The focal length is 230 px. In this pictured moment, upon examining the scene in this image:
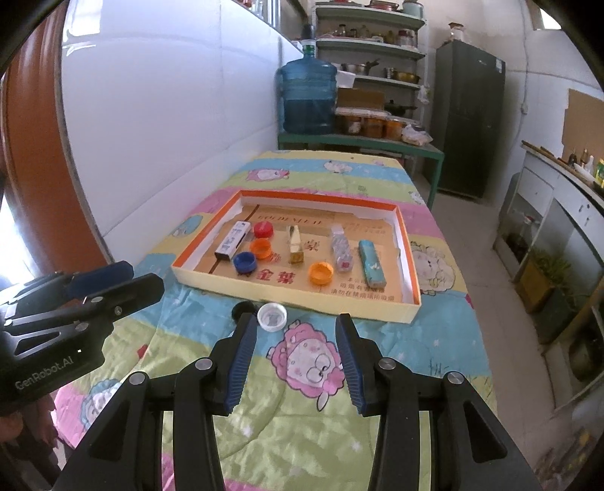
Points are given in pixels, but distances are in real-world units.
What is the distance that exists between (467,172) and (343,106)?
1461 millimetres

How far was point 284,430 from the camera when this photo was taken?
6.19 inches

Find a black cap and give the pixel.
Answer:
(242, 310)

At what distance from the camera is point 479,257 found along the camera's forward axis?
3.667 feet

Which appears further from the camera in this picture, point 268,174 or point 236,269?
point 268,174

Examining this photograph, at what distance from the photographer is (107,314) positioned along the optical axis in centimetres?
8.9

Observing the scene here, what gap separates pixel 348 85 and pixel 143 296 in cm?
150.5

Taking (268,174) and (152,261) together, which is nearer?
(152,261)

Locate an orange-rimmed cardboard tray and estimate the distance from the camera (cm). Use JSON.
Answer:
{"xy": [287, 295], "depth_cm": 24.4}

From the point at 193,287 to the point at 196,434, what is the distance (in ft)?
0.84

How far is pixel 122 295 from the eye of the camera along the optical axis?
101 millimetres

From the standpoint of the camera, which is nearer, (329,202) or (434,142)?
(329,202)

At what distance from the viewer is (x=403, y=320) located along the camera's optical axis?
0.23 meters

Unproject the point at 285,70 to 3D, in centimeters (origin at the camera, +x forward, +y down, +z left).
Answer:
(81.9, -87.1, 5.4)

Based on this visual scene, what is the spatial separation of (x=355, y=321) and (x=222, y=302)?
15.3cm

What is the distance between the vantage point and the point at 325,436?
152 millimetres

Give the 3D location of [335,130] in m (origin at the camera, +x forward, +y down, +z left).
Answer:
(1.015, -0.633, -0.186)

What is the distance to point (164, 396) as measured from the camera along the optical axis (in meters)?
0.06

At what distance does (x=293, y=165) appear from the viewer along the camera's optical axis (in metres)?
0.64
